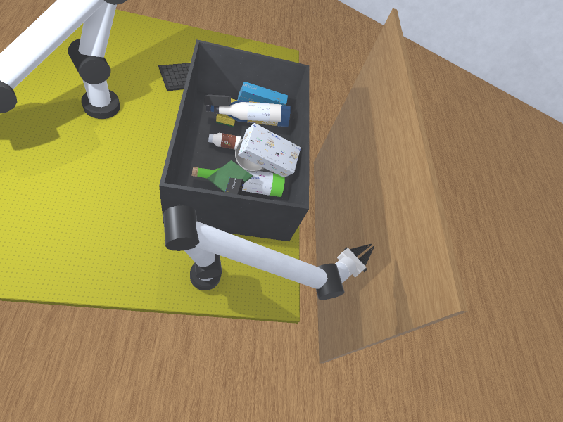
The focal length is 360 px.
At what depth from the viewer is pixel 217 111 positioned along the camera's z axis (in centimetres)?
122.4

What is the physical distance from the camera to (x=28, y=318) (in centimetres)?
159.3

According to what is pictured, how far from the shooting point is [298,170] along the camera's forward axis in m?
1.150

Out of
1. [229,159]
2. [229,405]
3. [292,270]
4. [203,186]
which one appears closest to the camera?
[292,270]

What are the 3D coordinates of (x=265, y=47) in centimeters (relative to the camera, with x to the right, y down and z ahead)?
(-7.2, -74.4, 162.0)

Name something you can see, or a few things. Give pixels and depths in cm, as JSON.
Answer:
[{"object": "box", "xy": [269, 150], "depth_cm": 107.2}, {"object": "bottle", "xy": [252, 111], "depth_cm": 121.1}, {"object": "tile", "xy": [228, 173], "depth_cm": 113.6}]

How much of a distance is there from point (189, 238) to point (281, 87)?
85.5 cm

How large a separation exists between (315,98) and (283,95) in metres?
1.499

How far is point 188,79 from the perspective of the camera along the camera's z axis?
111.2 cm

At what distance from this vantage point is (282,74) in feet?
4.288

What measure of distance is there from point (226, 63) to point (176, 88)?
23.1 centimetres

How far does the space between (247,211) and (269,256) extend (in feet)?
0.765

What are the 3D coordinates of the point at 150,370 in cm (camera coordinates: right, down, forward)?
(-58.8, 71.8, 160.6)

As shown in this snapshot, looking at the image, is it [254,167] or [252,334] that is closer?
[254,167]

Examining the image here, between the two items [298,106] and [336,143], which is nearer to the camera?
[298,106]

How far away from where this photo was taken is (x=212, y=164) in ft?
4.073

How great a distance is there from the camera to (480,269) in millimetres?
2306

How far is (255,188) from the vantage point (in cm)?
117.5
